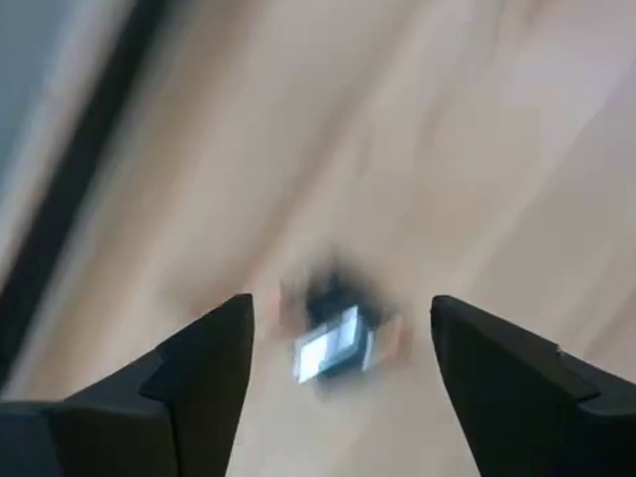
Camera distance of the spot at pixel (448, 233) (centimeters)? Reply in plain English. Depth: 20.2 cm.
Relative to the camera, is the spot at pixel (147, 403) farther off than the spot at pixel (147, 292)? No
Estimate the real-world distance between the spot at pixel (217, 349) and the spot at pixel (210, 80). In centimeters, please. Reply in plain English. Roughly 16.4 cm in a straight line.
